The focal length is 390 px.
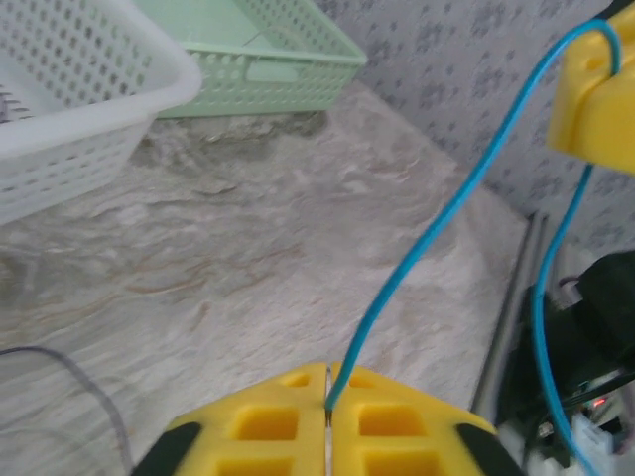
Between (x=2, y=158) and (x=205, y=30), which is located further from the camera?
(x=205, y=30)

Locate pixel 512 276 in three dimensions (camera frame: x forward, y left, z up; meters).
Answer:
(0.464, -0.228, -0.045)

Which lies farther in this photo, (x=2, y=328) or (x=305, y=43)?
(x=305, y=43)

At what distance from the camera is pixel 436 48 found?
23.63 inches

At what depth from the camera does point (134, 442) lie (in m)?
0.198

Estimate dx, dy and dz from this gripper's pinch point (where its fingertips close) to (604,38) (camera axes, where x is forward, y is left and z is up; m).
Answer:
(0.004, -0.070, 0.086)

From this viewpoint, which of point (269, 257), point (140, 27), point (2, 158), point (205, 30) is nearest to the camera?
point (2, 158)

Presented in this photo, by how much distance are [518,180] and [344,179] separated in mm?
351

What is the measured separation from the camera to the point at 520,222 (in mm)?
562

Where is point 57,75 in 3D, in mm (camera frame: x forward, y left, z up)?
(284, 196, 120)

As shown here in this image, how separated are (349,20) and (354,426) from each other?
708 millimetres

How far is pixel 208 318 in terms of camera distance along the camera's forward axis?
0.847 feet

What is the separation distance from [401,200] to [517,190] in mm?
289

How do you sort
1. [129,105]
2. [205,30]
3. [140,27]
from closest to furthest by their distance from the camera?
[129,105] < [140,27] < [205,30]

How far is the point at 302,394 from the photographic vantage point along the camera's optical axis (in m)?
0.073

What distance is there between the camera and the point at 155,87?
9.77 inches

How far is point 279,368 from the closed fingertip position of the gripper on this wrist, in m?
0.176

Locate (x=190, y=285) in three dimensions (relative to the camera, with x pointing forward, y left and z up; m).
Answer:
(0.267, 0.091, -0.032)

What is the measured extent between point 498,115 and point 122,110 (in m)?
0.565

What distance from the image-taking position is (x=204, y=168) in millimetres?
343

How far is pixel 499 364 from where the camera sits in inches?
13.97

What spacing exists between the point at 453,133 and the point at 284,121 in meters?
0.330

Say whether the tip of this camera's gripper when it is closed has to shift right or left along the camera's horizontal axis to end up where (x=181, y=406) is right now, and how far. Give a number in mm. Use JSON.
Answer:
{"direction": "left", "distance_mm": 81}

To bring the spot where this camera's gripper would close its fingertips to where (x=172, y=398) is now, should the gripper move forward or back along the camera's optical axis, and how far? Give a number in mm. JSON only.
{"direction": "forward", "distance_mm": 126}

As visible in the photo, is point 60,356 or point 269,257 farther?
point 269,257

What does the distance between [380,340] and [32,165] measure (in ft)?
0.837

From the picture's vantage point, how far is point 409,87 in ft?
2.127
